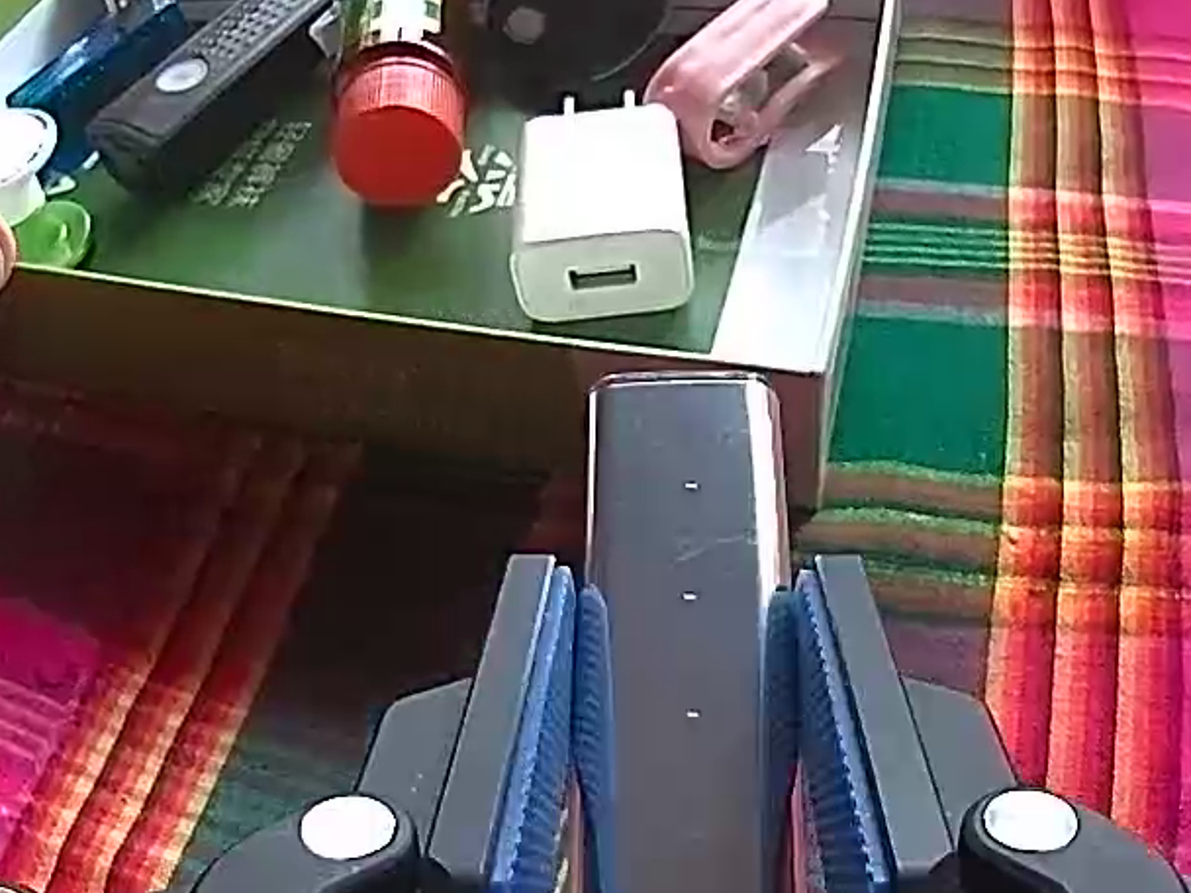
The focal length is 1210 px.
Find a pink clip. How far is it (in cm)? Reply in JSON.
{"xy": [749, 69], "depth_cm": 24.5}
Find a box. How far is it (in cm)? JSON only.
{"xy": [247, 343], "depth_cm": 19.9}
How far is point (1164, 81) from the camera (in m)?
0.27
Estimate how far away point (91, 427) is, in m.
0.22
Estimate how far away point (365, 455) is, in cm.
21.3
